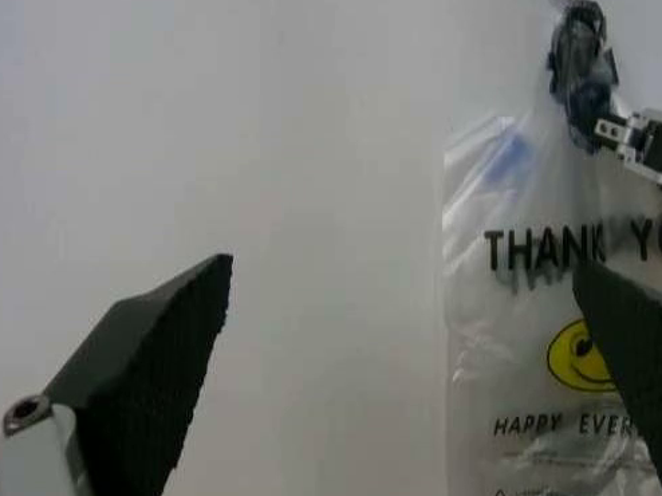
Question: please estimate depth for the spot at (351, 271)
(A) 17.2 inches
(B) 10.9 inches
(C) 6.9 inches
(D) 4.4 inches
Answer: (A) 17.2 inches

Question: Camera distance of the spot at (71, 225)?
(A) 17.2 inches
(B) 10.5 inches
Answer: (A) 17.2 inches

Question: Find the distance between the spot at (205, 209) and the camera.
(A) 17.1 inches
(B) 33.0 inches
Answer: (A) 17.1 inches

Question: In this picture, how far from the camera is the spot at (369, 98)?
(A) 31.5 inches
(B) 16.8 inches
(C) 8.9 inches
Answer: (B) 16.8 inches

